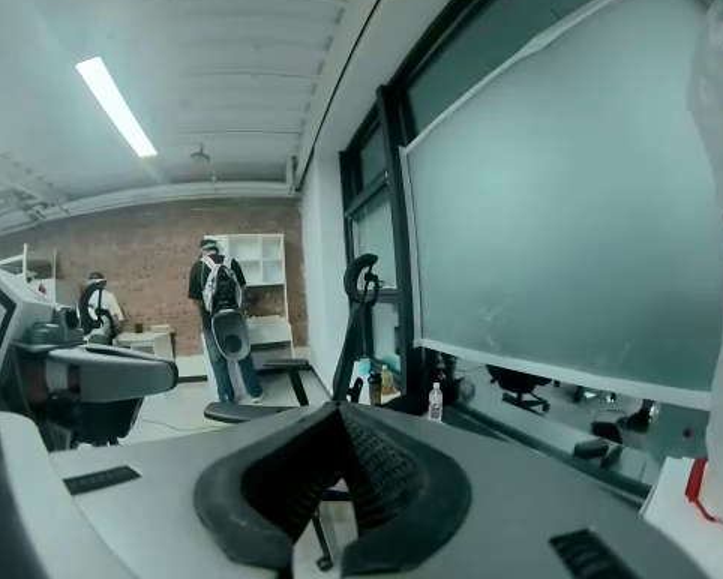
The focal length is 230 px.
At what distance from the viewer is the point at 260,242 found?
271.6cm

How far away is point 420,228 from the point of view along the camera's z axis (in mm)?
1348

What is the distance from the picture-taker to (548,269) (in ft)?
2.28

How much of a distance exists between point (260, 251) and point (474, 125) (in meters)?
2.61

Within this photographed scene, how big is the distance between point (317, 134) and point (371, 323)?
6.455ft

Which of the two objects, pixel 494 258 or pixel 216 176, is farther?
pixel 216 176

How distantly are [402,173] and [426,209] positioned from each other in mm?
323

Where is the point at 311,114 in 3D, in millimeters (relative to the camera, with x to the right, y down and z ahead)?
(-456, -1715, 1869)

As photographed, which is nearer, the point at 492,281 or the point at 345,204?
the point at 492,281

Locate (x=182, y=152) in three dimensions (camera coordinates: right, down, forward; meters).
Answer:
(-2.038, -1.622, 1.933)

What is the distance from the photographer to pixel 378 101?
1.40 metres

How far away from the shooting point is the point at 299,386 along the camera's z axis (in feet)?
3.73

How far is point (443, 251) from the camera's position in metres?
1.19

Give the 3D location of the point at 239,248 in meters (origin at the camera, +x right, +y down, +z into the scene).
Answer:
(-1.542, -0.532, 2.611)

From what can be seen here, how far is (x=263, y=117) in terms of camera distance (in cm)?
183.5

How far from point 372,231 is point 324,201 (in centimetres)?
66.0

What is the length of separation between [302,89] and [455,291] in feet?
6.89

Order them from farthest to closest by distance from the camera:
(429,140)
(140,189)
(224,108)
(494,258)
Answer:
(140,189) → (224,108) → (429,140) → (494,258)

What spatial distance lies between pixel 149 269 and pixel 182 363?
1363 millimetres

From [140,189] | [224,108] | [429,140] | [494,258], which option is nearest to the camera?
[494,258]

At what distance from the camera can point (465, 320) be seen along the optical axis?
1073 millimetres

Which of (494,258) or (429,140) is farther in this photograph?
(429,140)

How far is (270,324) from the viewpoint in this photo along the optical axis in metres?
2.54
